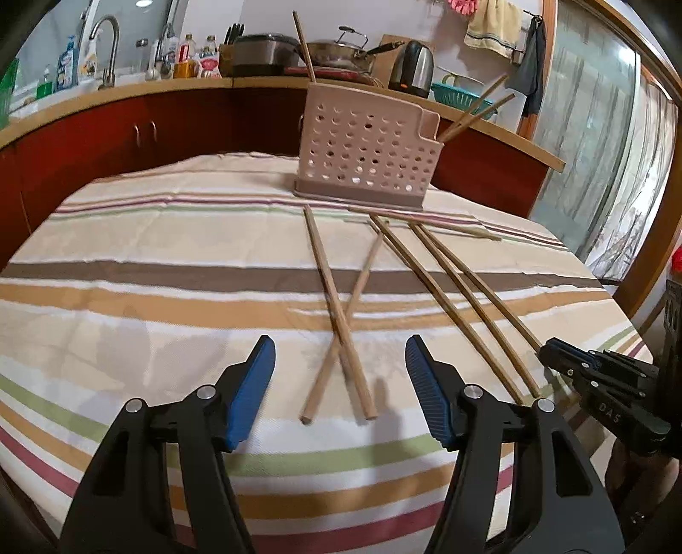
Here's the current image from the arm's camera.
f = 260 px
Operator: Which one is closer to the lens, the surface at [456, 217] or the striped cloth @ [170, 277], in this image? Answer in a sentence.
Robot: The striped cloth @ [170, 277] sits closer.
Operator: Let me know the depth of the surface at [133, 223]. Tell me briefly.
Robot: 21.7 cm.
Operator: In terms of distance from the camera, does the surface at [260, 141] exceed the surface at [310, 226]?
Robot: yes
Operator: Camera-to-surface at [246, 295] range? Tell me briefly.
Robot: Roughly 17.6 cm from the viewpoint.
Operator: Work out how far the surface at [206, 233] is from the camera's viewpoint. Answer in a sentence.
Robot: That's 22.5 cm.
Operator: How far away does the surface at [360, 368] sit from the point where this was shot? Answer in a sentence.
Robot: It's roughly 14.9 cm from the lens.
